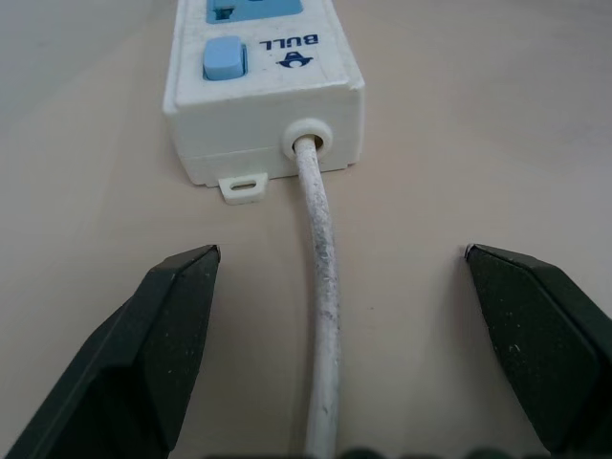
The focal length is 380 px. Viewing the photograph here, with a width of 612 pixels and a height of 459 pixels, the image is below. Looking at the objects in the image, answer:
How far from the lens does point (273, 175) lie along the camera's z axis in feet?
0.40

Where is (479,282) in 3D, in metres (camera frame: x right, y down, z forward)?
(0.044, 0.013, 0.094)

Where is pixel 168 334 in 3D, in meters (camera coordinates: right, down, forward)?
(-0.025, 0.019, 0.067)

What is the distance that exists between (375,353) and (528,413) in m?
0.03

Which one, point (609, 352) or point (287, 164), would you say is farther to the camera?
point (287, 164)

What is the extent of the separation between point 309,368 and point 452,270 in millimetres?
47

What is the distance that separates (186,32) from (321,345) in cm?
10.9

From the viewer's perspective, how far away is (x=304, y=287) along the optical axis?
10.0 cm

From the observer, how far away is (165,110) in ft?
0.33

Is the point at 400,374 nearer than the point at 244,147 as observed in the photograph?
Yes

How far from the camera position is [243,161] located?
0.12 m

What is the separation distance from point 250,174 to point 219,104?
0.084 ft

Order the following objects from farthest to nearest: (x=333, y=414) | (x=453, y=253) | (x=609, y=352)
(x=453, y=253), (x=333, y=414), (x=609, y=352)

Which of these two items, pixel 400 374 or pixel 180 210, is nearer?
pixel 400 374

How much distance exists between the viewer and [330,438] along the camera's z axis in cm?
7.6

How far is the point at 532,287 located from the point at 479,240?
0.04 meters

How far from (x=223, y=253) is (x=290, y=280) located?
0.85 inches

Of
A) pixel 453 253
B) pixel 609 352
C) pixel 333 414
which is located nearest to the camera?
pixel 609 352

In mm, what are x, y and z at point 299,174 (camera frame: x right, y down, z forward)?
(-2, -16, 107)

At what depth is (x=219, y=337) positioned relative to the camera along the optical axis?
9.2cm

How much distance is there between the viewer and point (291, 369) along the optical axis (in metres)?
0.09

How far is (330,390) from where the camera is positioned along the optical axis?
0.08 metres

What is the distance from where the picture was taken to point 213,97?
0.329 ft
